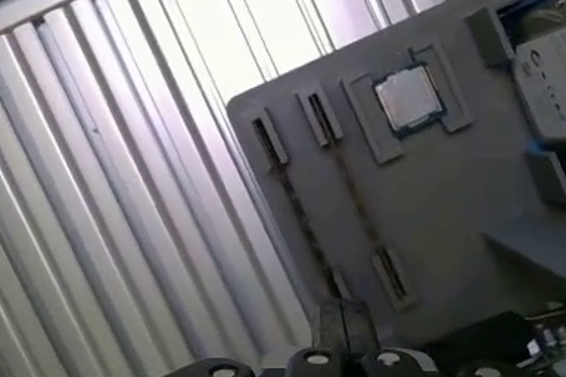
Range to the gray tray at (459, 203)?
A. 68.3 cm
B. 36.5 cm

B.

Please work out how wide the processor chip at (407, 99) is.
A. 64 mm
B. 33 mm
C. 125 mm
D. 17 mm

B.

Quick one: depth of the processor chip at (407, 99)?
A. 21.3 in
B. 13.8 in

B.

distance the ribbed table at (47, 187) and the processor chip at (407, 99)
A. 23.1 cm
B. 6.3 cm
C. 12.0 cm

A.

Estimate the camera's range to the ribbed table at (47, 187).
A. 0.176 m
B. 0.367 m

B.

